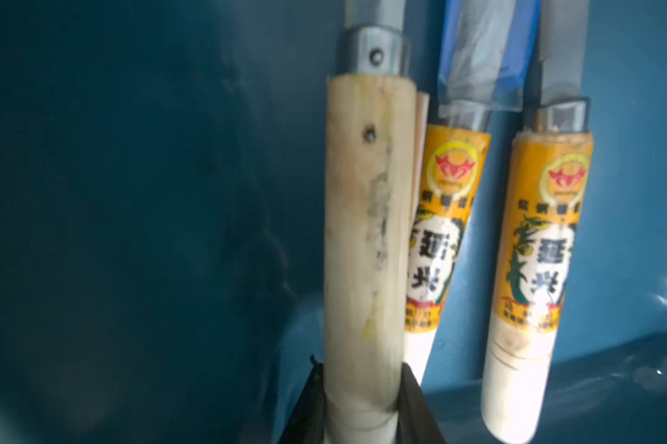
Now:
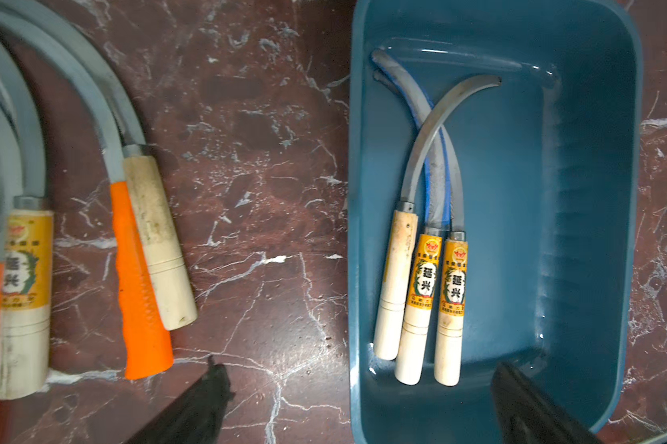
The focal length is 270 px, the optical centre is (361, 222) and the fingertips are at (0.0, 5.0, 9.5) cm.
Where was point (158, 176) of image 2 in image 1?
out of view
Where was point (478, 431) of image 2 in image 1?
out of view
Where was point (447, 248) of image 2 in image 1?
[524, 162]
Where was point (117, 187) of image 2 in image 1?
out of view
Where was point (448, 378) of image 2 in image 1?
[511, 435]
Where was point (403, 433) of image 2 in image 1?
out of view
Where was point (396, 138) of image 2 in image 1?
out of view
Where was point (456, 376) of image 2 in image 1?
[528, 430]
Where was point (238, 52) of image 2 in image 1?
out of view
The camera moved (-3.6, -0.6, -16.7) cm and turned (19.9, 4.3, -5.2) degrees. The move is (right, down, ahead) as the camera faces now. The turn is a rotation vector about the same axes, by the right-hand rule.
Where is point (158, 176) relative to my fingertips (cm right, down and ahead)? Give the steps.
Same point in image 1: out of view, so can't triangulate
Depth ≈ 21.1 cm
Right of the camera ≈ -15.9 cm
Down from the camera ≈ -3.4 cm
From the fingertips = (right, down, depth) - fingertips = (-15.9, -3.4, 21.1) - (0.0, 5.0, 9.5) = (-15.9, -8.4, 11.6) cm
Would closing now pinch that exact spot? no
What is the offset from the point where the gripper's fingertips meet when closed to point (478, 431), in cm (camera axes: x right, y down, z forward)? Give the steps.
Same point in image 1: out of view, so can't triangulate
Depth ≈ 23.4 cm
Right of the camera ≈ 10.3 cm
Down from the camera ≈ 17.1 cm
From the fingertips = (right, down, depth) - fingertips = (10.3, 17.1, 23.4) - (0.0, 5.0, 9.5) = (10.3, 12.1, 13.9) cm
Would closing now pinch that exact spot? no
